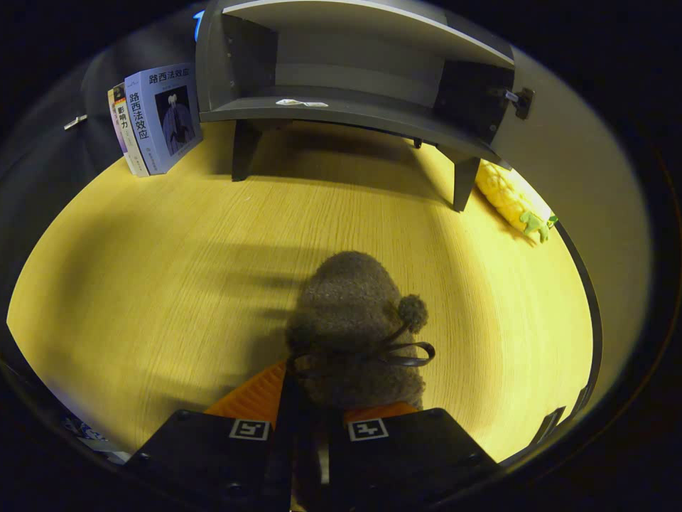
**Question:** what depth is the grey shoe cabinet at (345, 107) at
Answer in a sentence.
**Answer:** From the lens, the grey shoe cabinet at (345, 107) is about 0.215m away.

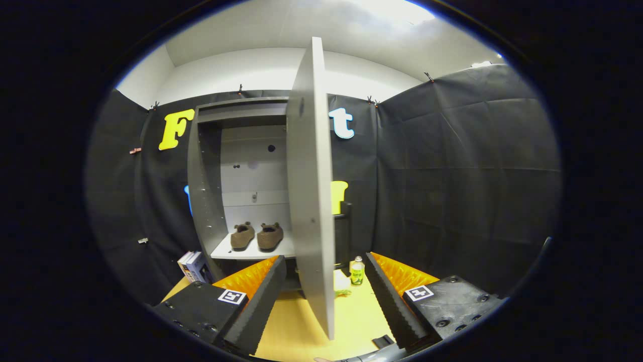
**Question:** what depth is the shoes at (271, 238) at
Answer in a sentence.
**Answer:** From the lens, the shoes at (271, 238) is about 0.554m away.

